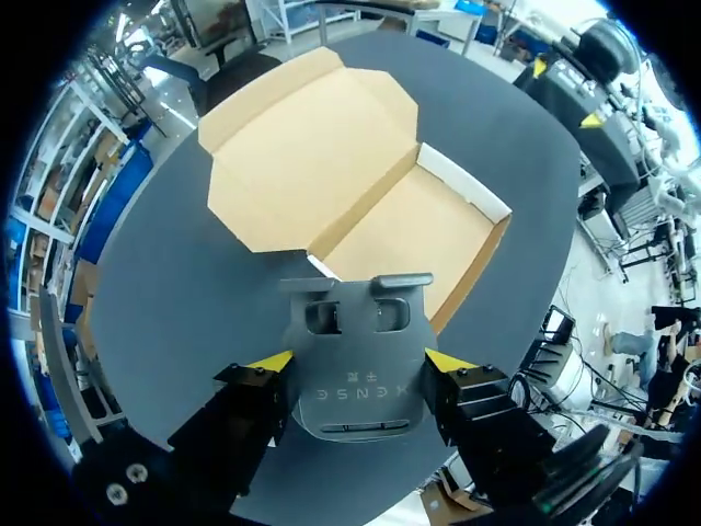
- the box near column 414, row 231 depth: 0.27 m.
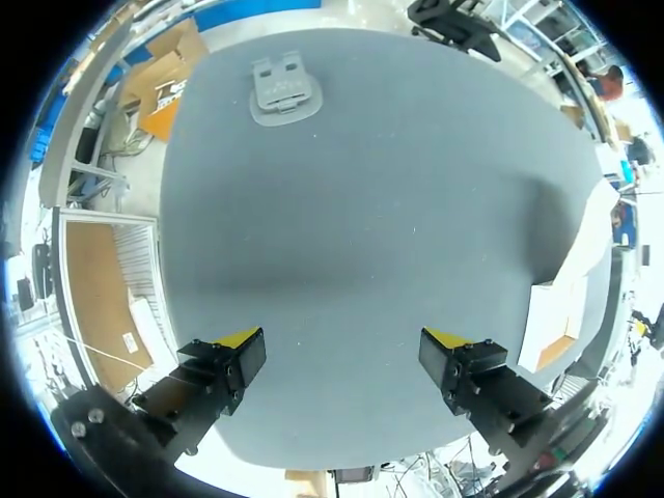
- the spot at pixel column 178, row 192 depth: 0.19 m.
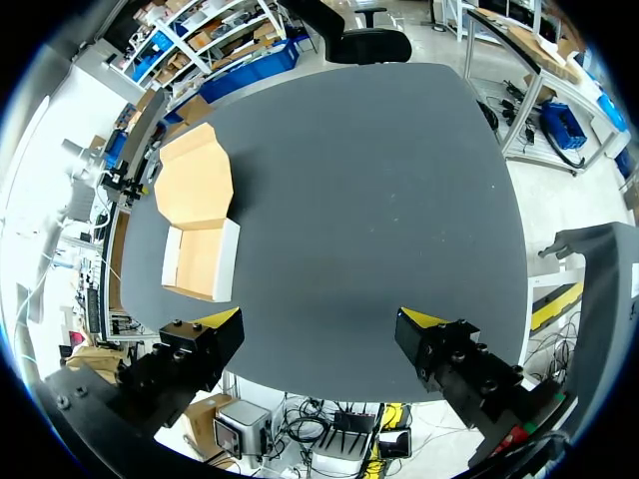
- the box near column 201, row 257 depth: 0.39 m.
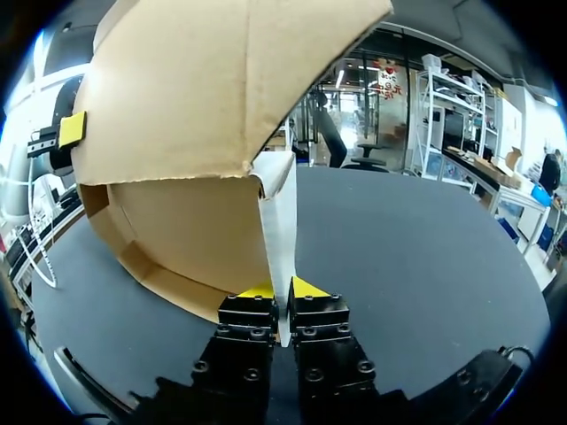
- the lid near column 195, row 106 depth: 0.05 m.
